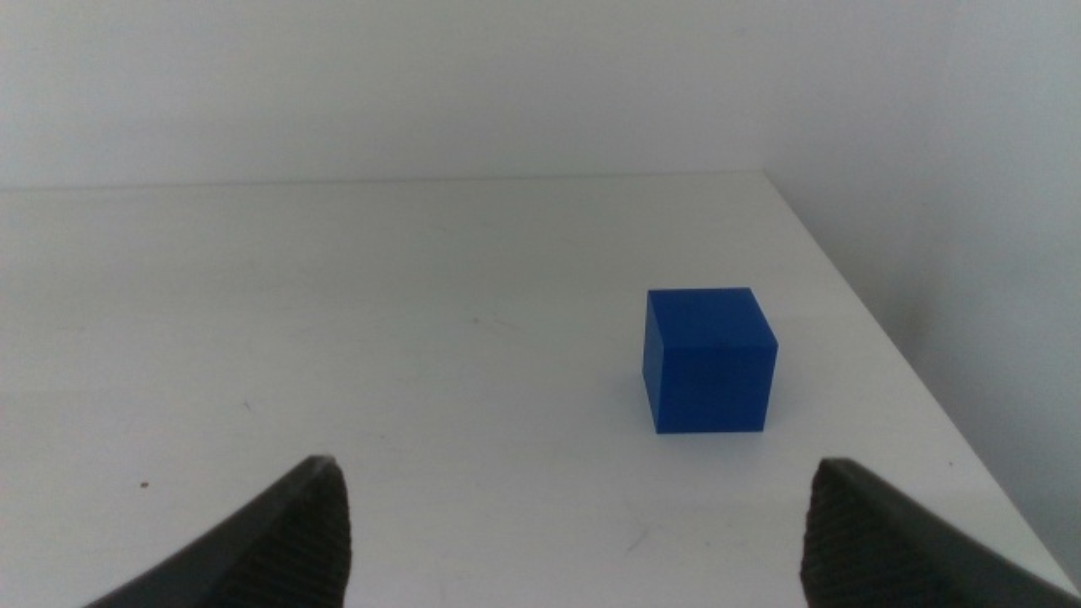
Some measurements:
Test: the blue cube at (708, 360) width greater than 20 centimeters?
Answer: nope
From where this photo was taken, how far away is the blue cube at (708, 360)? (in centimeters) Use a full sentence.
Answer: From where the picture was taken, the blue cube at (708, 360) is about 34.2 centimeters away.
